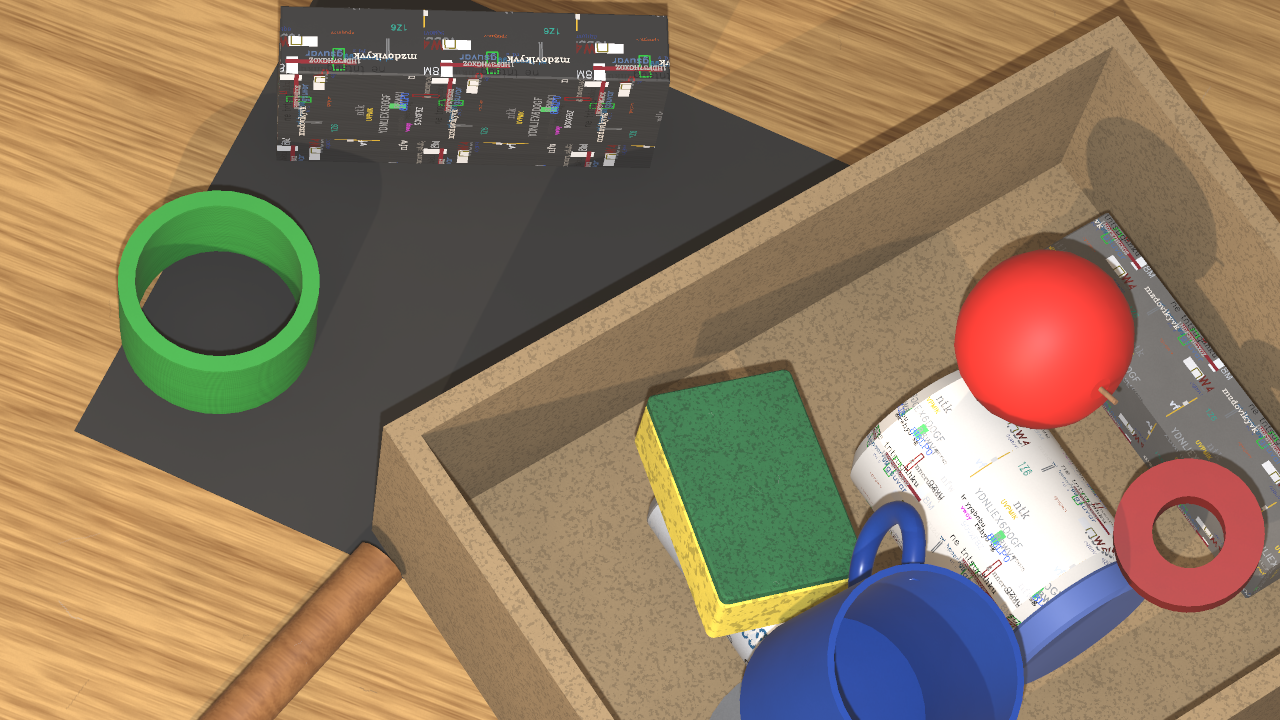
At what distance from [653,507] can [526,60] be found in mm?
215

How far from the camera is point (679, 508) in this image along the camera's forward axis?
5.454ft

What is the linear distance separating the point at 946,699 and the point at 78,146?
499 millimetres

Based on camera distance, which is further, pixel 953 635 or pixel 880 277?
pixel 880 277

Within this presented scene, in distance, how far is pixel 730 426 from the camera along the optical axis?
1.676 meters

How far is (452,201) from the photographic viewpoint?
1.816m

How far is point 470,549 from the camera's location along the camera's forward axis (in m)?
1.614

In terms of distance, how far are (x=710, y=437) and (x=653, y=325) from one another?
6.0 cm

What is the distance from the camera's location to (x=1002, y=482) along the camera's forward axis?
168.8 cm

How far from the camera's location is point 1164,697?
1.746 meters

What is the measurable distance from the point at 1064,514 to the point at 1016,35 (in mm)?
305

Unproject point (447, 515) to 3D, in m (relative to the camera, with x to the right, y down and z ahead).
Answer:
(-0.082, 0.066, 1.620)

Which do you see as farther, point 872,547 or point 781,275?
point 781,275

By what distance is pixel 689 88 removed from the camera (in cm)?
185.5

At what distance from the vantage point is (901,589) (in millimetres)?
1604

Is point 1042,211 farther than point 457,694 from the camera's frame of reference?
Yes

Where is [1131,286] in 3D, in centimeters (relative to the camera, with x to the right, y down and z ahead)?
(23.1, -3.5, 178.9)
